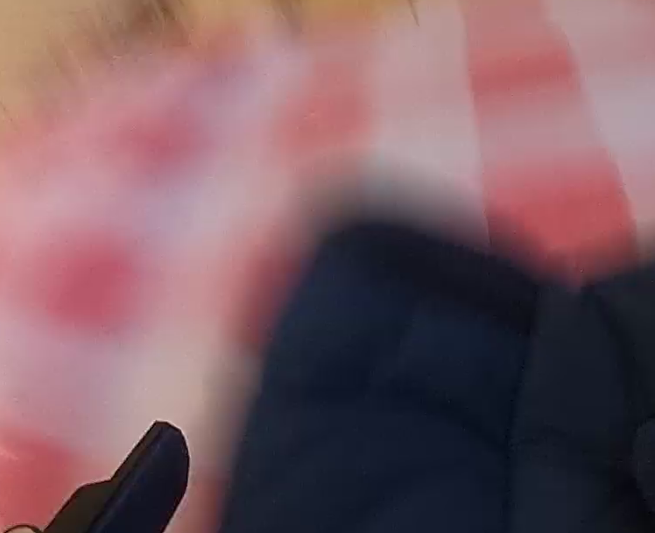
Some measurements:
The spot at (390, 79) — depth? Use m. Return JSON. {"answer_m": 0.278}
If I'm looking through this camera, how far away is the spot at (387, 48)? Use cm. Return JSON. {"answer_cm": 30.1}
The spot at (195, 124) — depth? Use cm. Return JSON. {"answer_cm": 31.0}
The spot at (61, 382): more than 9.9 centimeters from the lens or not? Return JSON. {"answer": true}
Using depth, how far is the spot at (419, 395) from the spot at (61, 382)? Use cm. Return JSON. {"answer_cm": 16.6}
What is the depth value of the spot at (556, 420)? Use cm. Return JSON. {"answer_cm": 10.0}
